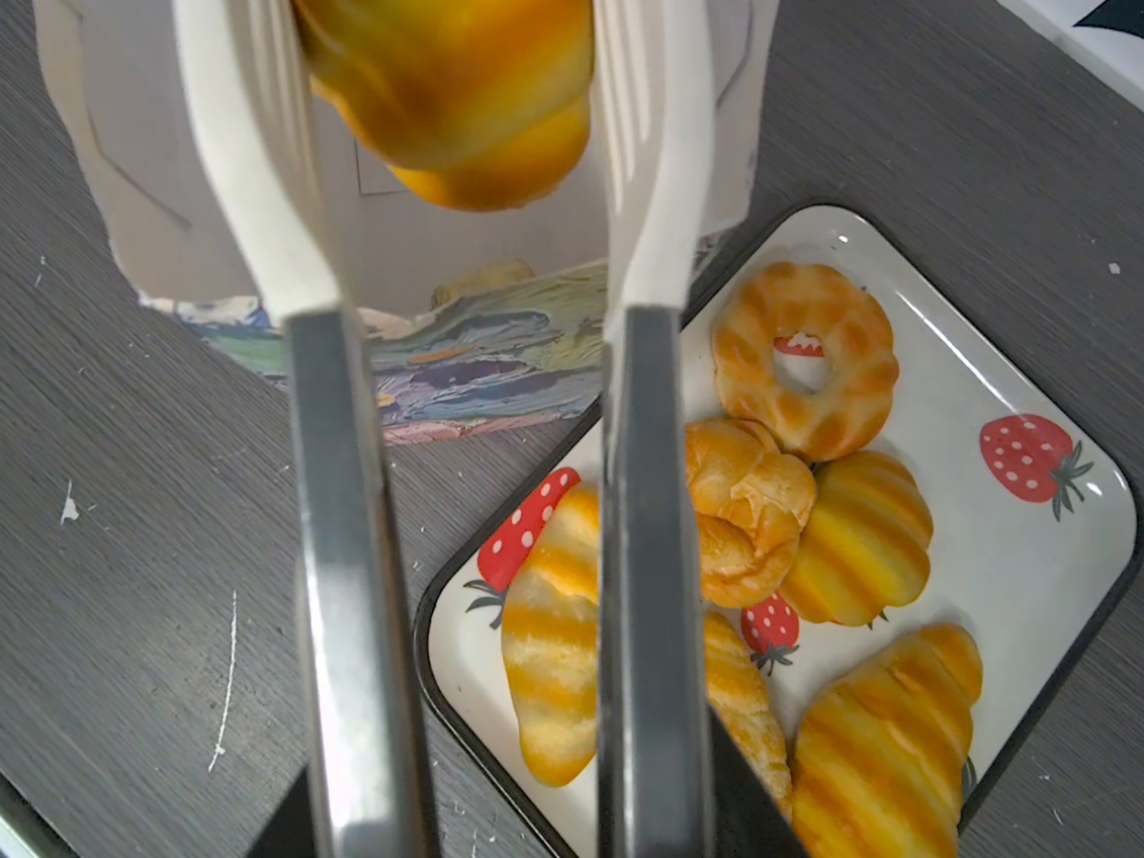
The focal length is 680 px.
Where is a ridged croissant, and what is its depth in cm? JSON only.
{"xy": [858, 569], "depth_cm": 34.3}
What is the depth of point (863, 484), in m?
0.357
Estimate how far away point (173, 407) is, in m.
0.371
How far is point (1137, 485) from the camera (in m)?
0.397
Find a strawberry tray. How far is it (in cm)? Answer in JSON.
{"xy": [1040, 543], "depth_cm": 38.4}
